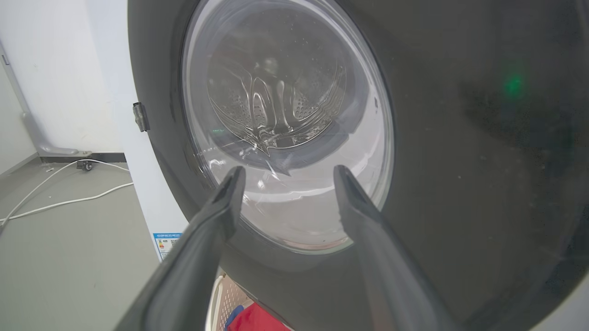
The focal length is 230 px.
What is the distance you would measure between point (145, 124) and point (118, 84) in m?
0.08

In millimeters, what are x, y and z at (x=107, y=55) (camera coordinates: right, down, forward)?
(-289, -163, 342)

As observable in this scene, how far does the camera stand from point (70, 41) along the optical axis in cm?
77.2

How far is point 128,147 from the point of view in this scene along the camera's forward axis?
0.42 metres

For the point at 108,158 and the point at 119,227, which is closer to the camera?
the point at 119,227

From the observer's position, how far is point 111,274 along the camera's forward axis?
0.58 m

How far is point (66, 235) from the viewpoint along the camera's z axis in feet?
2.22

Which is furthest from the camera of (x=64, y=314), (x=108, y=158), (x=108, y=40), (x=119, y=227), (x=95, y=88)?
(x=108, y=158)

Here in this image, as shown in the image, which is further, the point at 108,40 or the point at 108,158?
the point at 108,158

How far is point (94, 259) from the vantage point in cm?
61.5

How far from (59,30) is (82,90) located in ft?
0.72

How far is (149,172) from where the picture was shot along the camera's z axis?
17.81 inches

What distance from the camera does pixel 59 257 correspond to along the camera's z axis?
61.0 centimetres

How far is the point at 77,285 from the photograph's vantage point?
0.55 meters

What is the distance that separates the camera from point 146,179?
45.8 centimetres

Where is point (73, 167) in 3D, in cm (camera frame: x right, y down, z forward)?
(-98.9, 3.5, 98.6)

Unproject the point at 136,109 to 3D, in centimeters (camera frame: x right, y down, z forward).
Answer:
(-25.2, -8.2, 36.1)

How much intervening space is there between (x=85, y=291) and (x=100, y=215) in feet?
0.98

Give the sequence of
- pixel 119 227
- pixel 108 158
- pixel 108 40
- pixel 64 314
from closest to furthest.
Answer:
pixel 108 40 < pixel 64 314 < pixel 119 227 < pixel 108 158

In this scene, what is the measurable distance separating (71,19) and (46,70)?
235 millimetres

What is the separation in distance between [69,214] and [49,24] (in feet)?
2.21

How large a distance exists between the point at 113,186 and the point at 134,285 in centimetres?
51.2

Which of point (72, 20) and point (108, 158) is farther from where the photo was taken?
point (108, 158)
